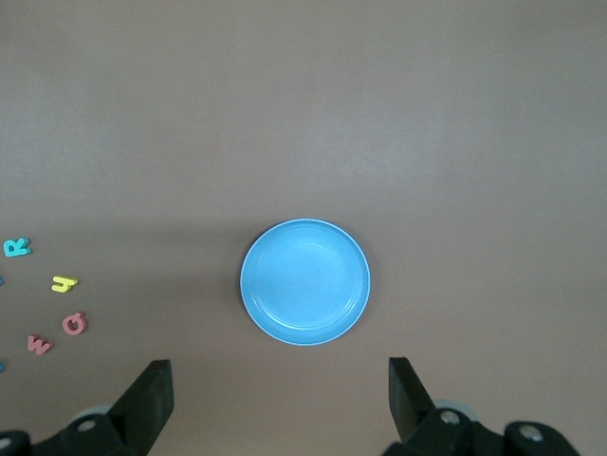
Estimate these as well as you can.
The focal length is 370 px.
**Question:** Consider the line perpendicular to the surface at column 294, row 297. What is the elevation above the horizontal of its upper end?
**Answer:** 89 degrees

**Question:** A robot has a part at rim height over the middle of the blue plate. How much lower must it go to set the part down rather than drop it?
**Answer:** 0.019 m

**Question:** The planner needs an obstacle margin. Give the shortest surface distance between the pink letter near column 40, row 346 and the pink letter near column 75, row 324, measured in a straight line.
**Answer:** 0.031 m

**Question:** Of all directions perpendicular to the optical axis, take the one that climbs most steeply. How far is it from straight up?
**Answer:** 83 degrees

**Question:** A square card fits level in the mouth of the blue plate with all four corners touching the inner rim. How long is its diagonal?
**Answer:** 0.186 m

